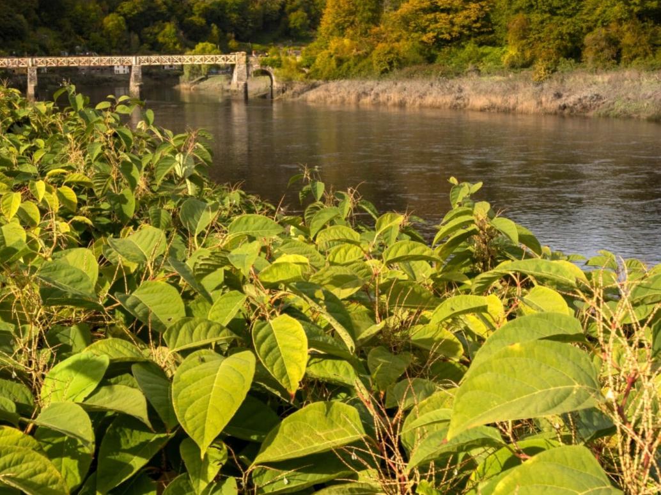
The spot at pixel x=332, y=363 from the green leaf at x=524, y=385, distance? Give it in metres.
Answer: 0.170 m.
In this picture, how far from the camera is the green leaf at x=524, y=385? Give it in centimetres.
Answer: 101.4 cm.
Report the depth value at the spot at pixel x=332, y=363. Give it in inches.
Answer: 41.3 in.
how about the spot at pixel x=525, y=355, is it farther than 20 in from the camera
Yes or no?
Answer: Yes.
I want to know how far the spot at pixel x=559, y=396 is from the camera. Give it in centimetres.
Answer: 101.3 cm.
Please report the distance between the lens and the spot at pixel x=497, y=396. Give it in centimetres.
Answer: 101.3 cm.
